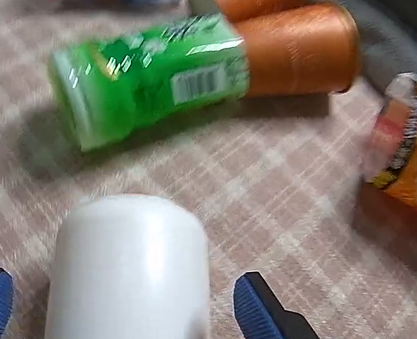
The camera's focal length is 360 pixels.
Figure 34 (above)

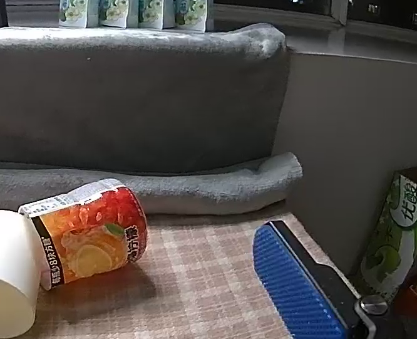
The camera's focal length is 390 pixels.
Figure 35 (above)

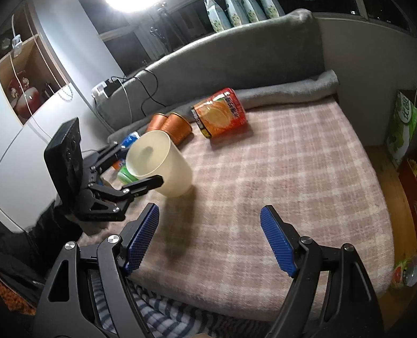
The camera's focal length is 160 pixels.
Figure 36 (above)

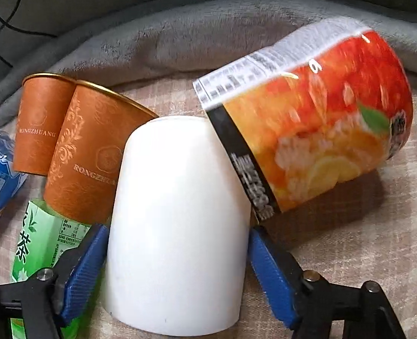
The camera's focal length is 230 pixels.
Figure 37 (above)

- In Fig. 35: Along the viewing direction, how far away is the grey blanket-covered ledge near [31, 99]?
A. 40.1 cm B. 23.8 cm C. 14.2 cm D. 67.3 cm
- A
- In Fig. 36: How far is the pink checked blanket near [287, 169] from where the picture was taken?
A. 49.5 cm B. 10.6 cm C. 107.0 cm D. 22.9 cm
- D
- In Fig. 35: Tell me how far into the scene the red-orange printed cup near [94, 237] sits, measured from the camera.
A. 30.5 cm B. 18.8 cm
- A
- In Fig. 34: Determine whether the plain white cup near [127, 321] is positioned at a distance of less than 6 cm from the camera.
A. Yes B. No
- B
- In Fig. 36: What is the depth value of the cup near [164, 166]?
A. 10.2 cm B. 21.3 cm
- B
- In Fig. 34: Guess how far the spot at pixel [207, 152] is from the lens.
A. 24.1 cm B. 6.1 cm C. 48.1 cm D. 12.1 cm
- A
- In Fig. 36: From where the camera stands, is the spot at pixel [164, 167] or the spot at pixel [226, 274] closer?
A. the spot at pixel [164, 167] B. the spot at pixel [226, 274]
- B
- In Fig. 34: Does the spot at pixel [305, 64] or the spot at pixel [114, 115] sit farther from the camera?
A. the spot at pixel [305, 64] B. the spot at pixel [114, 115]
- A
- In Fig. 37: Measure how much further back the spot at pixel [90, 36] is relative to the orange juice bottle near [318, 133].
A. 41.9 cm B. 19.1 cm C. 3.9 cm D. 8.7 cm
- D
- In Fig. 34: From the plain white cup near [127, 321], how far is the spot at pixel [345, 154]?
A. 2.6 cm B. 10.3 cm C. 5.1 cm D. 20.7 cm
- D
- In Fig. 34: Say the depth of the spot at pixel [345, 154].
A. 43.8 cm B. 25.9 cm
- B
